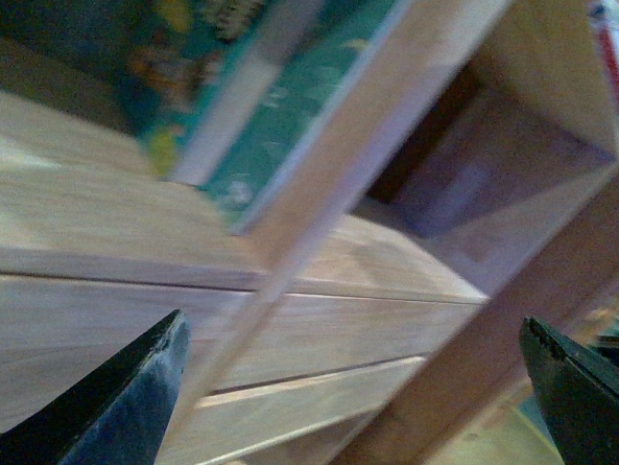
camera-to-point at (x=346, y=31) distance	27.4 centimetres
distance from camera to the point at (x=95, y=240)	22.4 centimetres
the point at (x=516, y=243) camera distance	68.9 centimetres
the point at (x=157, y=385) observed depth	8.5 centimetres
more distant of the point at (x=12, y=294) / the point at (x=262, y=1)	The point at (x=262, y=1)
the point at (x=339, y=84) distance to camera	27.6 centimetres
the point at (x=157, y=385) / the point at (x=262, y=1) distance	27.4 centimetres
